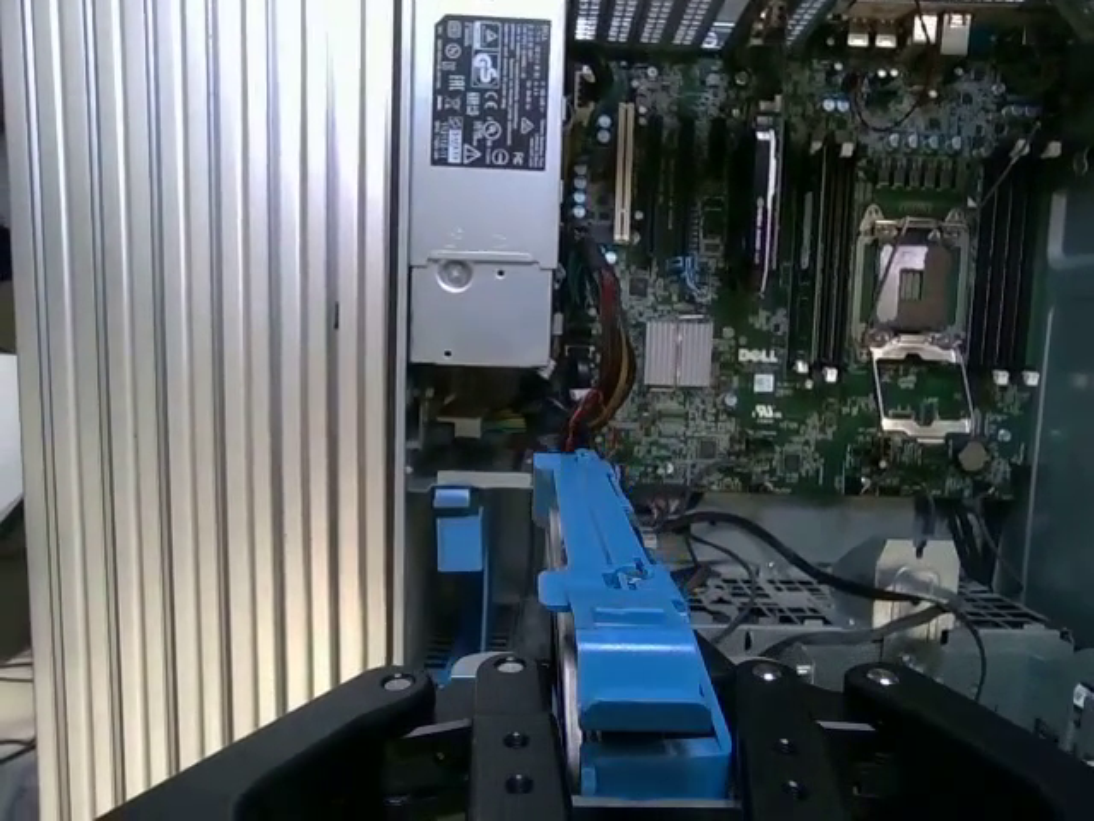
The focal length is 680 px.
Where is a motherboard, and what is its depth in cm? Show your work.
Pixel: (814, 231)
Opposite edges: (803, 491), (814, 53)
Size in the image = √((814 - 803)² + (491 - 53)²) = 438 px
Actual size ≈ 28.8 cm
Distance = focal length · actual size / size in the image = 680 · 28.8 / 438 = 44.7 cm
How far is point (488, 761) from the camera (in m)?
0.08
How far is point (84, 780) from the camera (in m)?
0.51
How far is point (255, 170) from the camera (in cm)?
46.6
